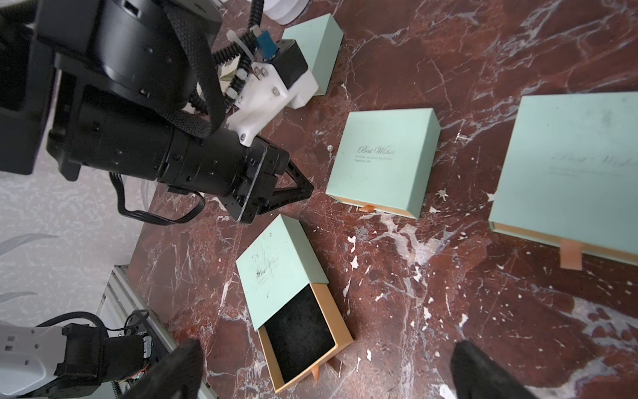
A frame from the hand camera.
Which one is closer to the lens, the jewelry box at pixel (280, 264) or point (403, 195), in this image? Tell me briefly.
Point (403, 195), it seems.
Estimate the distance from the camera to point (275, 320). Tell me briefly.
About 28.5 centimeters.
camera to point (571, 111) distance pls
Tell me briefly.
Approximately 16.8 centimeters.
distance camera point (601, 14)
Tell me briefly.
About 20.2 centimeters.
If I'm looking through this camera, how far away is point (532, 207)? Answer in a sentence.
I'd say 16.7 centimeters.
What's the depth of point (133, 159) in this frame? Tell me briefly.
Maybe 17.3 centimeters.
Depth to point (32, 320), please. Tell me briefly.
58.0 centimeters, roughly.
